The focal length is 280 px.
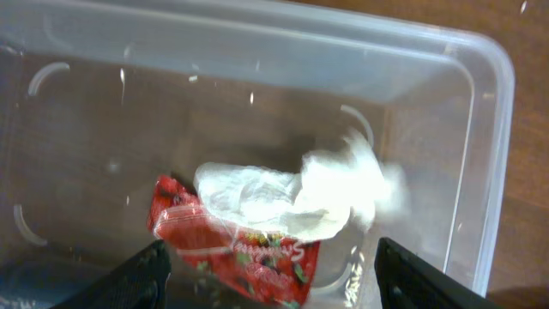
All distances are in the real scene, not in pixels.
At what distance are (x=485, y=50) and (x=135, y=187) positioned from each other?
292mm

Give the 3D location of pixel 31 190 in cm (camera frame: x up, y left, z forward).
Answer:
(-2.9, 19.9, 22.5)

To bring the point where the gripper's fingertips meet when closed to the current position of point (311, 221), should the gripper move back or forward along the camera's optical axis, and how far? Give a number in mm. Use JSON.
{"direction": "forward", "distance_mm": 91}

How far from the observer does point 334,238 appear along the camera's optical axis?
0.712 feet

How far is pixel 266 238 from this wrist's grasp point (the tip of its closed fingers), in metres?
0.109

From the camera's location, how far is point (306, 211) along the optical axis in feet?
0.628

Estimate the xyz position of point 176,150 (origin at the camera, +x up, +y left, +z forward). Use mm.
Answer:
(4, 78, 221)

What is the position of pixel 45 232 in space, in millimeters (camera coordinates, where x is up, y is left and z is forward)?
(-63, 188, 225)

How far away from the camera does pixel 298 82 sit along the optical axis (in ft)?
0.702

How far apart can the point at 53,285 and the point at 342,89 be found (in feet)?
0.898

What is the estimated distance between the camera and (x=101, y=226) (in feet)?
0.735

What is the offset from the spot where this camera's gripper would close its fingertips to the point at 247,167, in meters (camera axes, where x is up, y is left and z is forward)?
(0.025, 0.019, 0.108)

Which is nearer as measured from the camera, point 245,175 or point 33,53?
point 245,175

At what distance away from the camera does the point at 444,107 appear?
213 millimetres

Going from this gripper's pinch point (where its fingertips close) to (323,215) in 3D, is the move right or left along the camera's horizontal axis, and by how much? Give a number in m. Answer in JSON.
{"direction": "right", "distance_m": 0.034}

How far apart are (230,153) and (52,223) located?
15.8 cm

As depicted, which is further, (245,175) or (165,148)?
(165,148)

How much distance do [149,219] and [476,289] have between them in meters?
0.260

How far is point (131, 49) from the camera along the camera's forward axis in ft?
0.690

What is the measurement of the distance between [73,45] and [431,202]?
0.305 m

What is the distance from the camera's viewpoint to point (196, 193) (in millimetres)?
220

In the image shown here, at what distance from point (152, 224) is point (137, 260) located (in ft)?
0.502

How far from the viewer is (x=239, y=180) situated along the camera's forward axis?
0.201 meters

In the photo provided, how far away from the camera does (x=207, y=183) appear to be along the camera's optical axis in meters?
0.201
